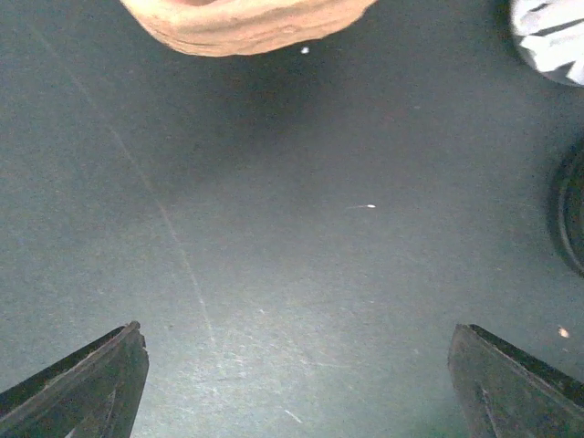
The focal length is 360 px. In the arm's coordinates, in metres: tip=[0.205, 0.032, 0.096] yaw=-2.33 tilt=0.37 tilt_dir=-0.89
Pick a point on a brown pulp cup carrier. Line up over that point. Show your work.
Brown pulp cup carrier: pixel (207, 27)
Where the gripper would land: (288, 269)
Gap right in the picture ≈ -0.027 m
Gap up in the picture ≈ 0.093 m
Picture right, in the arm's axes = (cos(yaw), sin(yaw)) = (cos(-2.33), sin(-2.33)) = (-0.688, -0.725)
Picture up, in the arm's axes = (-sin(yaw), cos(yaw)) = (0.725, -0.688)
Move = gap right · picture right + gap up · picture up = -0.027 · (-0.688, -0.725) + 0.093 · (0.725, -0.688) = (0.086, -0.044) m
Goal = tip + move = (0.205, 0.032) + (0.086, -0.044) = (0.291, -0.012) m
Distance to move = √(0.086² + (-0.044)²) = 0.097 m
Lined up before moving (within 0.02 m)? 0.097 ≥ 0.02, so no
